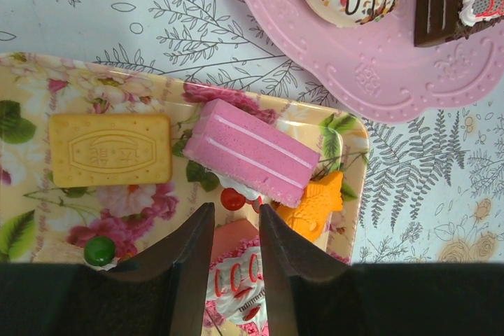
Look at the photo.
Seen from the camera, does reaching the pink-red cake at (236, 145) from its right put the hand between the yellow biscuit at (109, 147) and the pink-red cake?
no
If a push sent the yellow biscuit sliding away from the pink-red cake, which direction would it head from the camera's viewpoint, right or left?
left
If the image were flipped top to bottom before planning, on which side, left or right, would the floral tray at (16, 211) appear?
left
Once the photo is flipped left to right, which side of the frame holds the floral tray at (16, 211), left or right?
right
